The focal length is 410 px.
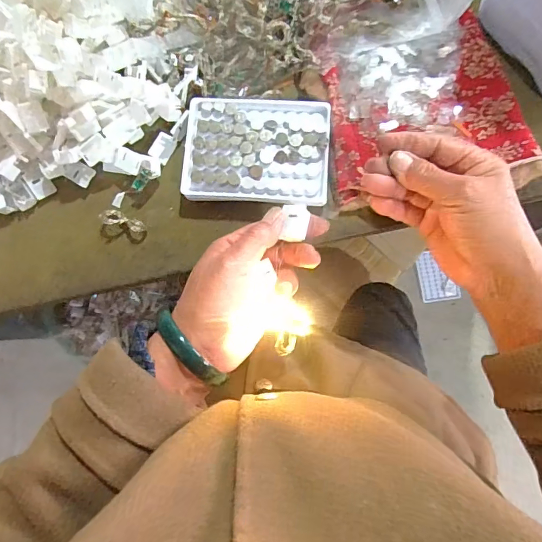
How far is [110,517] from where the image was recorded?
0.188 m

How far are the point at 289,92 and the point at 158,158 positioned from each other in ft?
0.460

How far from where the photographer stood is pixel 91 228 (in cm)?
39.0

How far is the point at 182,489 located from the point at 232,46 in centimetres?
37.4

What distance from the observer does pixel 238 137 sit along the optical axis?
0.376m

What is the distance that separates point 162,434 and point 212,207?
0.212 metres

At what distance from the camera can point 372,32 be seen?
37.0 centimetres

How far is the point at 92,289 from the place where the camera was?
1.261ft

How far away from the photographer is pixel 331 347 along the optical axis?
16.11 inches

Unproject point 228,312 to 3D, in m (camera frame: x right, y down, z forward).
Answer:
(-0.028, 0.028, 0.278)

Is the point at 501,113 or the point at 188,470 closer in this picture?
the point at 188,470

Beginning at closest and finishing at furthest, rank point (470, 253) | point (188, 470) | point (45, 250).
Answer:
point (188, 470)
point (470, 253)
point (45, 250)

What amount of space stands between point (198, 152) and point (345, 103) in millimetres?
141

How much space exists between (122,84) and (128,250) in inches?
5.78

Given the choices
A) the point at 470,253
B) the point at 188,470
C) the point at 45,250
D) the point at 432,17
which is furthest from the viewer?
the point at 45,250

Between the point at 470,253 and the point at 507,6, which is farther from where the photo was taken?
the point at 507,6

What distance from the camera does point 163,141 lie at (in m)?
0.387

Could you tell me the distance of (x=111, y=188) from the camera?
1.302 feet

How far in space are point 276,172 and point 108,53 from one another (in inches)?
7.27

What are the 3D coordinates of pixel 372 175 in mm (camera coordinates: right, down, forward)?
(74, -69, 302)

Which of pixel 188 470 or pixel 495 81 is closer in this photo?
pixel 188 470

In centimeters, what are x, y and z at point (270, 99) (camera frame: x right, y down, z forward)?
(0.0, -16.0, 38.7)

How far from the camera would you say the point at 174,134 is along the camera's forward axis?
1.272 feet
